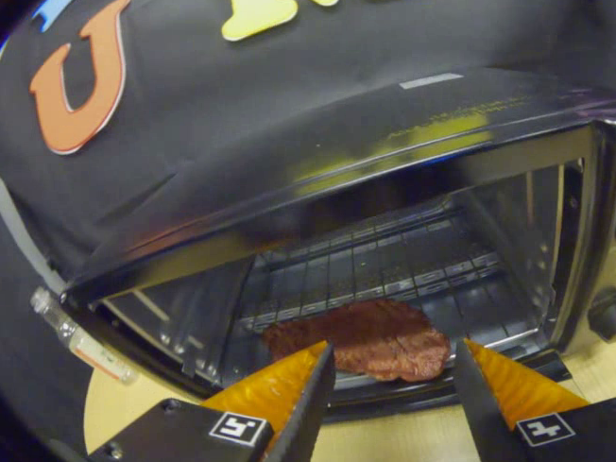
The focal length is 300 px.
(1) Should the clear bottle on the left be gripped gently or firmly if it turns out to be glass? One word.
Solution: Gently
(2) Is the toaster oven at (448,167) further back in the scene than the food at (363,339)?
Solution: no
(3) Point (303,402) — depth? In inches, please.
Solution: 3.7 inches
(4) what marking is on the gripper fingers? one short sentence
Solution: Each finger has a black and white square fiducial-style tag.
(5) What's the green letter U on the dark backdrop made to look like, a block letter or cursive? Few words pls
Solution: The U is orange, block style
